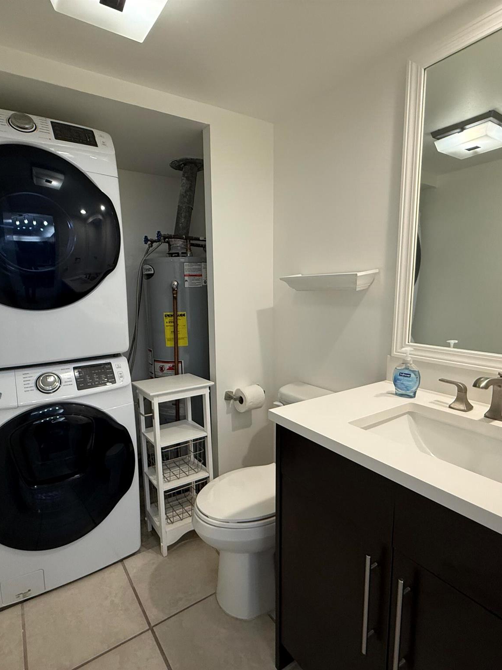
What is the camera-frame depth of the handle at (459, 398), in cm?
112.1
